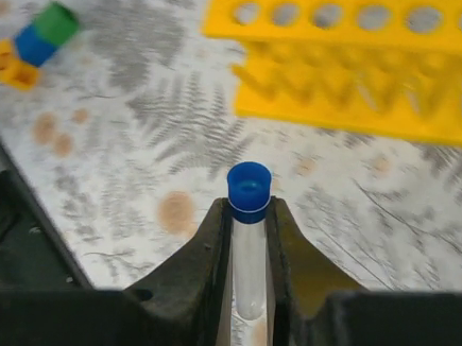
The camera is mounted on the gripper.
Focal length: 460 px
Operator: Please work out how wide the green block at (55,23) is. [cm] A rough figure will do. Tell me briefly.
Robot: My estimate is 5 centimetres.
